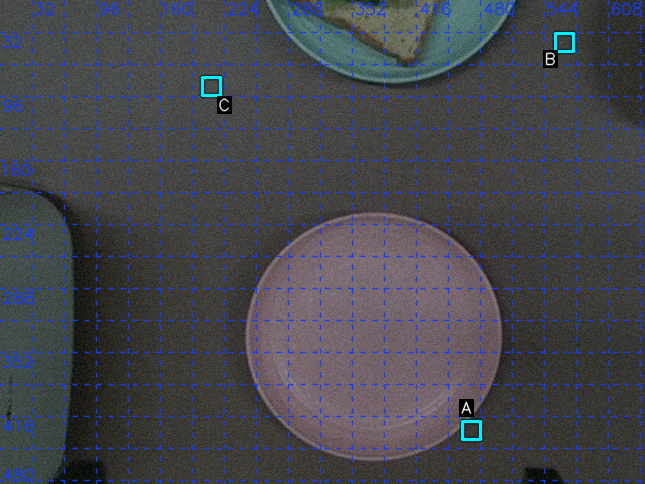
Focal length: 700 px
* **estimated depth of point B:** 0.529 meters
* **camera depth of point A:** 0.574 meters
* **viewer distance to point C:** 0.547 meters
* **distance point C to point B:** 0.274 meters
